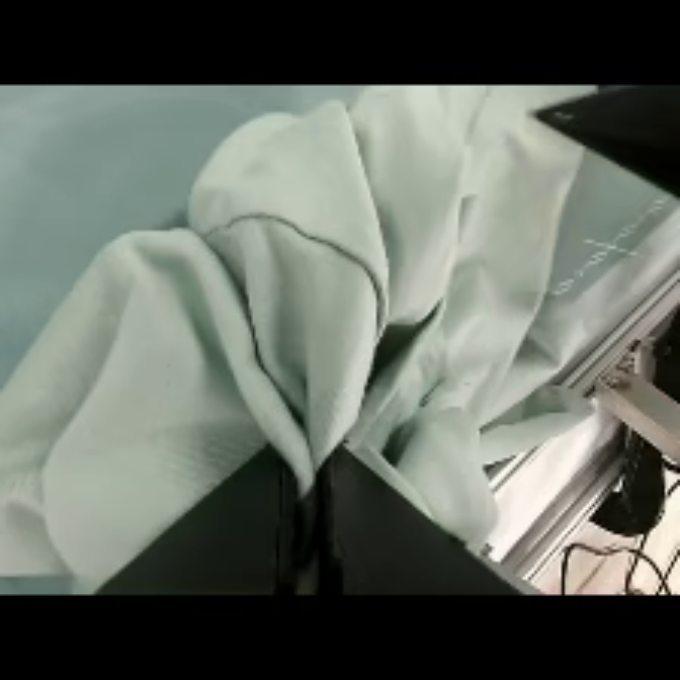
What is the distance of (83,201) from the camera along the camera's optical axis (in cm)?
21.4

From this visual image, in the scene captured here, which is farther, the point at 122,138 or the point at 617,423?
the point at 617,423

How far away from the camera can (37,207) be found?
0.206 metres

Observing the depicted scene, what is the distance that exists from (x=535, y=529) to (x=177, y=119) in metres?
0.422

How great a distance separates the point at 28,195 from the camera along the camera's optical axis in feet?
0.667

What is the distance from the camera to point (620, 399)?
492 millimetres

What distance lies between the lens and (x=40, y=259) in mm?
213

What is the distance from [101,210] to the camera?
219mm

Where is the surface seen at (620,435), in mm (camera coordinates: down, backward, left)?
(65, -568, -237)

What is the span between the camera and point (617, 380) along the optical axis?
1.635 ft

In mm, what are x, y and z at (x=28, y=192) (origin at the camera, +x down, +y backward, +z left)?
(-44, -203, 80)

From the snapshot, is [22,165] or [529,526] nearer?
[22,165]

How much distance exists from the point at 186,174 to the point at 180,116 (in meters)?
0.018

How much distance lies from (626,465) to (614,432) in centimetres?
3.7

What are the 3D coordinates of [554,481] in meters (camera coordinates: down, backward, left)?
(0.092, -0.518, -0.169)

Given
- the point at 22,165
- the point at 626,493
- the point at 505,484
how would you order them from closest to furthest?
the point at 22,165 → the point at 505,484 → the point at 626,493

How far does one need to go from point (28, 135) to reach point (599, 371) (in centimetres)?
39.9

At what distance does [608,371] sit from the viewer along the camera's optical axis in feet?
1.623

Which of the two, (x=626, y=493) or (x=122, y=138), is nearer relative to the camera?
(x=122, y=138)

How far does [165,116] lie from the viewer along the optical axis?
221 mm

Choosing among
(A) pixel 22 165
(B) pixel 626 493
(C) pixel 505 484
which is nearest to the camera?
(A) pixel 22 165

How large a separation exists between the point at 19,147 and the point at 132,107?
0.035m

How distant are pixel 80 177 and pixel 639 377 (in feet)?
1.362
